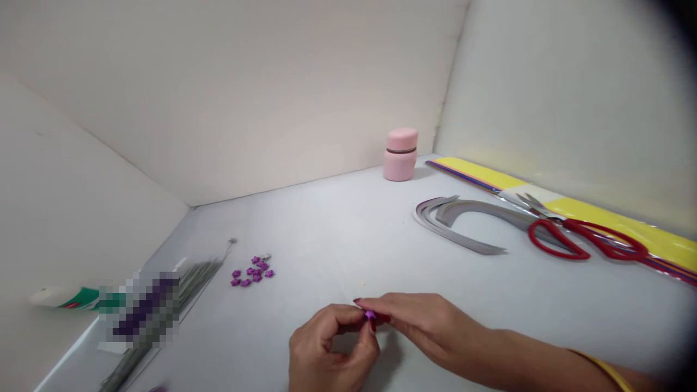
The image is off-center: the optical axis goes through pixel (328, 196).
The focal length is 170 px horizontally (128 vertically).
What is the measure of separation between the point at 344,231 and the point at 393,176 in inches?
10.15

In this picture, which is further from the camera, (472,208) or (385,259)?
(472,208)

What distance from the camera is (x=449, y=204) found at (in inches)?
13.98

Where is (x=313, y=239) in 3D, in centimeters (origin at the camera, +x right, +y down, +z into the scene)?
(-2.9, 11.3, 33.4)

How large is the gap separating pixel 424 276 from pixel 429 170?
0.395 metres

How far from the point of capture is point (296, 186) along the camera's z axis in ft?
1.765

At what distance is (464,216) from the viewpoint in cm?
33.1

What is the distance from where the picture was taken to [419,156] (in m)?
0.581

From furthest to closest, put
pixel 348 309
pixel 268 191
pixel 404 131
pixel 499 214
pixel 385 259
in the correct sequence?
1. pixel 268 191
2. pixel 404 131
3. pixel 499 214
4. pixel 385 259
5. pixel 348 309

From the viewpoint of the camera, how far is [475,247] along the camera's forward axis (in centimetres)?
27.2

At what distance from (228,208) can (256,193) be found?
9.7 centimetres

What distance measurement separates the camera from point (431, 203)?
14.13 inches

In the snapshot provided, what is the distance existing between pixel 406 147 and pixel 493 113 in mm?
257

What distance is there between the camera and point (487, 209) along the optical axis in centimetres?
33.6

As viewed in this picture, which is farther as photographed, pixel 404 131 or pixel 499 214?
pixel 404 131

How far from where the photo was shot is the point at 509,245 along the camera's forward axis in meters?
0.270

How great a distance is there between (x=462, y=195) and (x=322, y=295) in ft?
1.286

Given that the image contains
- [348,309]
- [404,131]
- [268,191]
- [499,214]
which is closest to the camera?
[348,309]

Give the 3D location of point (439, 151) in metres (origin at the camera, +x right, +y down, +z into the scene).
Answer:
(0.369, -0.195, 0.558)

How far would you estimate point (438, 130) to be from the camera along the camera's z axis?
53.7cm

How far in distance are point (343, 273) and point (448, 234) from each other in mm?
206

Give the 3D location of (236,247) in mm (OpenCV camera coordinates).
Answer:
(-185, 139, 345)

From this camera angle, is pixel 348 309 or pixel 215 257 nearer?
pixel 348 309
